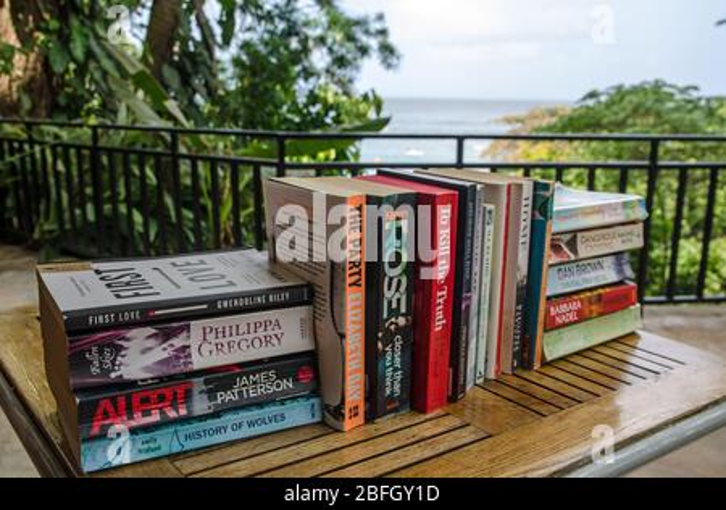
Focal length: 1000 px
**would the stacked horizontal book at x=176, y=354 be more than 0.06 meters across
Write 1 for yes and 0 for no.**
1

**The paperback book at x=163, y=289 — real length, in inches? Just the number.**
8.3

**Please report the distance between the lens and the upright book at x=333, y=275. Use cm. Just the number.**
77.4

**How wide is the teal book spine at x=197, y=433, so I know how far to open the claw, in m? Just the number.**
0.023

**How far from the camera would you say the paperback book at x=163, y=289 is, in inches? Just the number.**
31.0

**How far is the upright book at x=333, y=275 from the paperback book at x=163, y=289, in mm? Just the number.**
135

